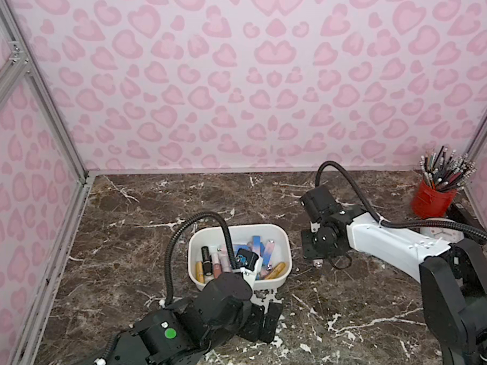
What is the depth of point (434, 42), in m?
0.972
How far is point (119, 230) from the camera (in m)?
1.104
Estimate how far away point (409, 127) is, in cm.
116.8
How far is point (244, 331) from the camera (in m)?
0.678
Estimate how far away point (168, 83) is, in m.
1.052
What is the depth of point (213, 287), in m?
0.558
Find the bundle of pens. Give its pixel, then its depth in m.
(443, 170), 1.047 m
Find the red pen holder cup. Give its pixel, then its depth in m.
(427, 202), 1.055 m
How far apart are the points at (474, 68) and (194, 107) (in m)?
0.737
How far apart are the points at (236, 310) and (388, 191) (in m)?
0.776
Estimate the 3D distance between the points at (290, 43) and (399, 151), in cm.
49.8
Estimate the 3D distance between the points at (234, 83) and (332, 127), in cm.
31.3
